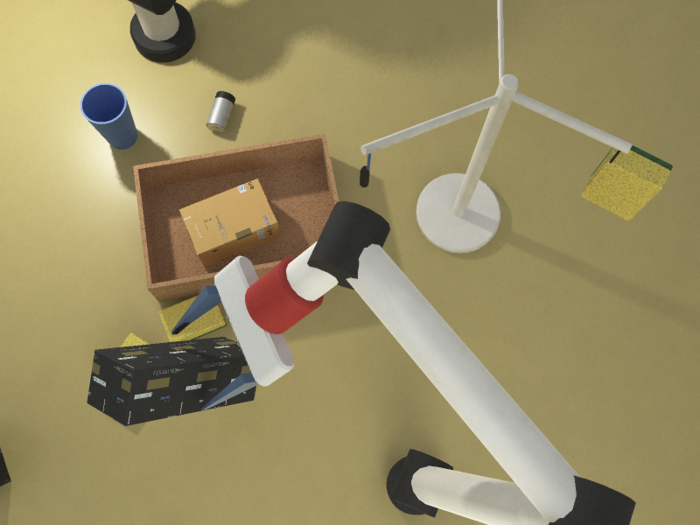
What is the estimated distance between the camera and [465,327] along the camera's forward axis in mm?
1174

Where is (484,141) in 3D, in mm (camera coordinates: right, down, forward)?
(171, -154, 968)

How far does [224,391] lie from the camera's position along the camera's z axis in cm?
85.1

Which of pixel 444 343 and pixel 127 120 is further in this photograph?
pixel 127 120

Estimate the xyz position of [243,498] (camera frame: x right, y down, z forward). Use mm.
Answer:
(-153, 339, 1094)

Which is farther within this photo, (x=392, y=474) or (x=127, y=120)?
(x=127, y=120)

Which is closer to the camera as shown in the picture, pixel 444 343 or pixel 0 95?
pixel 444 343

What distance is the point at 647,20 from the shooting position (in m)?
1.347

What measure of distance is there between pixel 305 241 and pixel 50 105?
19.60 inches

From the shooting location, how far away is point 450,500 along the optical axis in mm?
859

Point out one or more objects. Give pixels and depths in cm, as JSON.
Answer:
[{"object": "sponge", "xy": [626, 182], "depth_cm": 89.4}, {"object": "battery", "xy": [220, 112], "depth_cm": 124.7}]

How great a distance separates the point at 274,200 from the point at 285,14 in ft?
1.168

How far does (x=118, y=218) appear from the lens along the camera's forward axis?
48.15 inches

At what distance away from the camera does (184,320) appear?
898 millimetres

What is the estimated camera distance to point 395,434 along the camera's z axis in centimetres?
112.4

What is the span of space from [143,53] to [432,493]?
868 mm

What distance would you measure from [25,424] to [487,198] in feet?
2.578

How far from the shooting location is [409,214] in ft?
4.036
